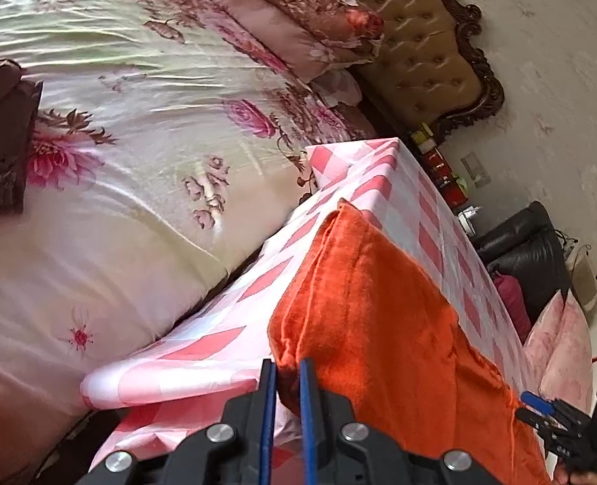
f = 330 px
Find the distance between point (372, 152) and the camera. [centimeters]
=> Looks like 61.1 cm.
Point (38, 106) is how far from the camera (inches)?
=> I'd estimate 12.7 in.
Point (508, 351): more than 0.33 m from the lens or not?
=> Yes
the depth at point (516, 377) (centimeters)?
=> I'd estimate 50.9 cm.
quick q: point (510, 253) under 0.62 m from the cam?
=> No
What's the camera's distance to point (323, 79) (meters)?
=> Close to 1.209 m.
